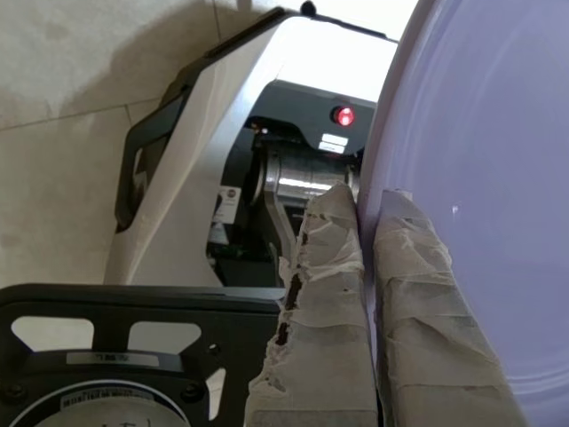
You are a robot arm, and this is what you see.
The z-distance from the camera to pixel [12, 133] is 97.9cm.
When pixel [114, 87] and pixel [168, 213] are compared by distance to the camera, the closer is pixel [168, 213].
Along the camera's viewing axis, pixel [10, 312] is 26.0cm out.
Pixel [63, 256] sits 108.2cm from the camera.
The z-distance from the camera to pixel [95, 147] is 102.1cm.
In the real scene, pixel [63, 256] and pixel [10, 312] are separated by 87.0cm, point to point.
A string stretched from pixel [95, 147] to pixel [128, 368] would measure 82.7cm.
